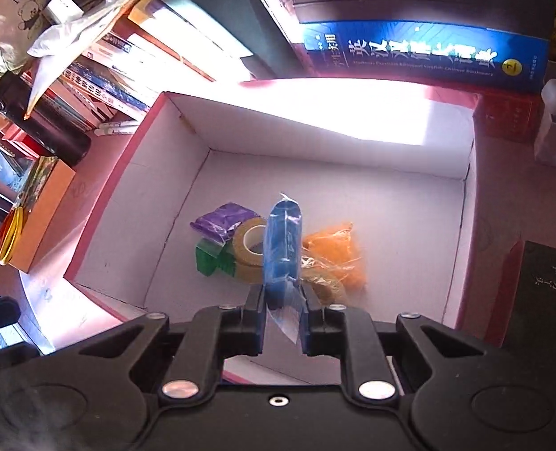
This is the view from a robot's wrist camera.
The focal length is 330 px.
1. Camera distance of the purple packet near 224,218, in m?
0.295 m.
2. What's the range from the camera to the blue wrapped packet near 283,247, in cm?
13.5 cm.
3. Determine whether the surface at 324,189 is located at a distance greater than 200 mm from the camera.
Yes.
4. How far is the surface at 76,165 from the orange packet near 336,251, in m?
0.494 m.
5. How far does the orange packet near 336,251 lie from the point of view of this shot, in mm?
260 mm.
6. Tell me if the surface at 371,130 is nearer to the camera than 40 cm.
Yes.
